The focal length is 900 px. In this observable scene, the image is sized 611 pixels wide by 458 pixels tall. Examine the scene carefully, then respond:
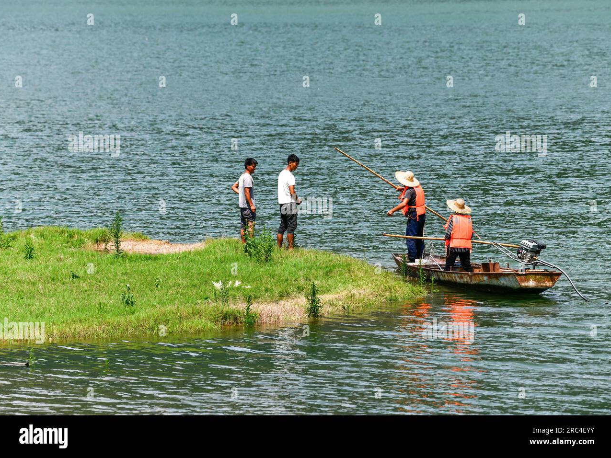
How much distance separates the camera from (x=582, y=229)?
30456 mm

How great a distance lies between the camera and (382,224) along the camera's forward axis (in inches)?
1261

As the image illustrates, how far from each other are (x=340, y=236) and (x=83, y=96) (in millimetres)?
41248

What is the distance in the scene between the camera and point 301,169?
43282mm

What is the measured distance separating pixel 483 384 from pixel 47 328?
888 centimetres

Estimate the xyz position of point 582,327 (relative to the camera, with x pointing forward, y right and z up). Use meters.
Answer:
(19.54, 6.01, -2.15)

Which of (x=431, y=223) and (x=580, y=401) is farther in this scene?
(x=431, y=223)

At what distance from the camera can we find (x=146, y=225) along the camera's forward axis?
3238 centimetres

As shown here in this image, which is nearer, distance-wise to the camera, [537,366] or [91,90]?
[537,366]

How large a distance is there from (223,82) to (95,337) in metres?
54.7

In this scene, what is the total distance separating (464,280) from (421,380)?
6848mm

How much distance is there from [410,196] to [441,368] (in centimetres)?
765

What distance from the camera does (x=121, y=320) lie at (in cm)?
1907

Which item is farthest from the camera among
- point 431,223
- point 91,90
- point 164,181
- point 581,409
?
point 91,90

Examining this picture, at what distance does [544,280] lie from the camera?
2159 centimetres

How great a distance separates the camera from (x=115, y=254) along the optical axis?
2412 centimetres

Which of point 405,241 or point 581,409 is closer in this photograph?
point 581,409

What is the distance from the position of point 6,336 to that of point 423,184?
24.5 meters

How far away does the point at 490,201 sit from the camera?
35.8 meters

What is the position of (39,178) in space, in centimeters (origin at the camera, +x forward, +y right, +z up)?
(4111, -1213, 231)

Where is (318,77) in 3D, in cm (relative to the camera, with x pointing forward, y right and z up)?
(7331, 105, 1234)

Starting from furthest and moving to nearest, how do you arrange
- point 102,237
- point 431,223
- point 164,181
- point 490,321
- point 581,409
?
point 164,181
point 431,223
point 102,237
point 490,321
point 581,409

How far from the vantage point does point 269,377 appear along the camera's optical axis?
16392 millimetres
